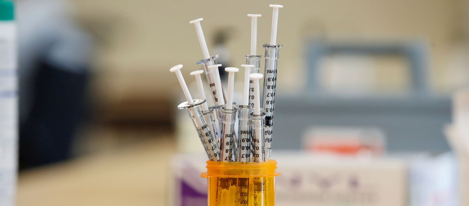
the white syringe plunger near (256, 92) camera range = 38.4 centimeters
